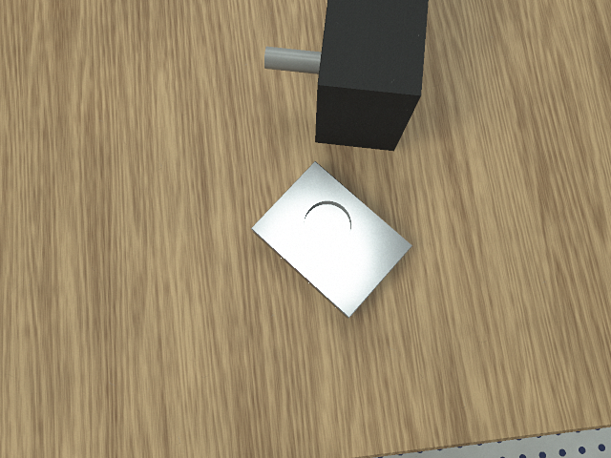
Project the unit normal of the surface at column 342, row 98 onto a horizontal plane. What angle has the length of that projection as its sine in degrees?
90
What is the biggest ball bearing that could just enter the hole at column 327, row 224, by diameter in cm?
2.9
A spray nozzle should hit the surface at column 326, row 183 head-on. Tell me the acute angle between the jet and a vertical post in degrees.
0
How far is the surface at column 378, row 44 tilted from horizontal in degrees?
0
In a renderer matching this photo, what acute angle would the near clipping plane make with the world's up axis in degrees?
79
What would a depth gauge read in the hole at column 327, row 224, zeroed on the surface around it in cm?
0.9
